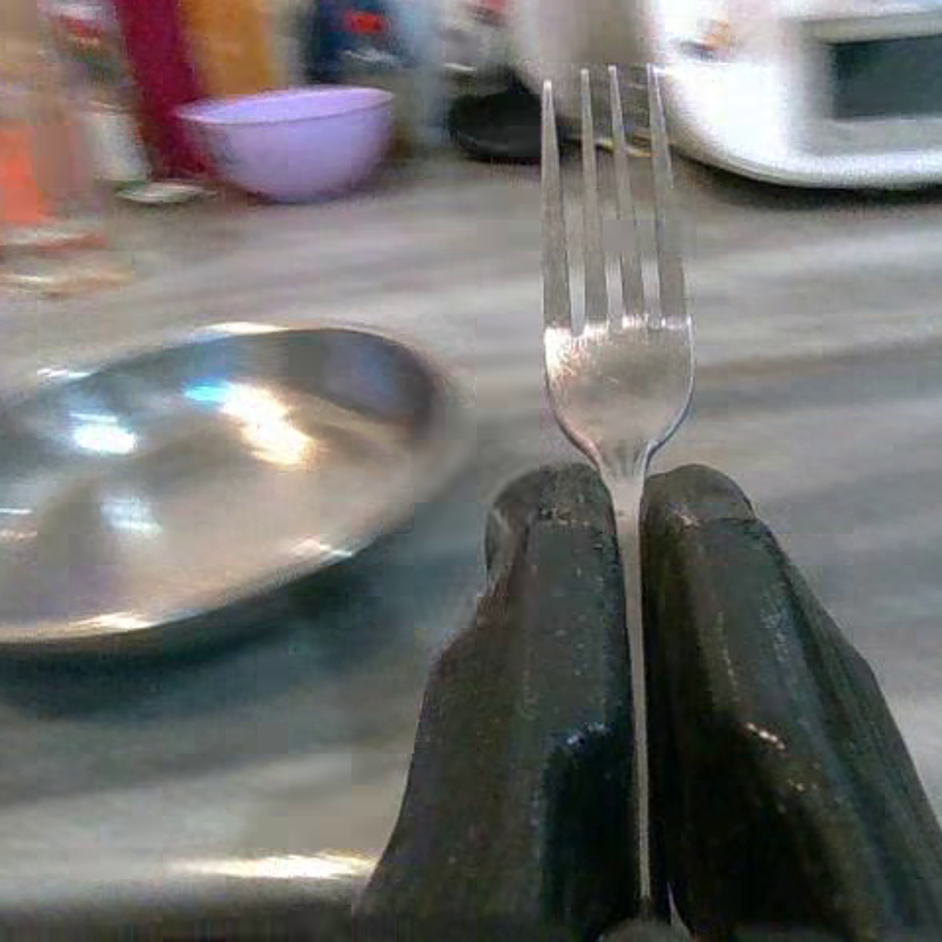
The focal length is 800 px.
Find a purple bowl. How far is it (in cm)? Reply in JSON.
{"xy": [297, 146], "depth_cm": 53.4}
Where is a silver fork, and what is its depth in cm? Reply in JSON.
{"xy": [621, 367], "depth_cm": 12.1}
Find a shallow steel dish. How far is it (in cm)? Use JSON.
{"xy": [157, 489], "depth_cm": 24.3}
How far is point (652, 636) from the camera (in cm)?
7.9
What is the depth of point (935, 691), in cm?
16.3
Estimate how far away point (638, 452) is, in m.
0.113
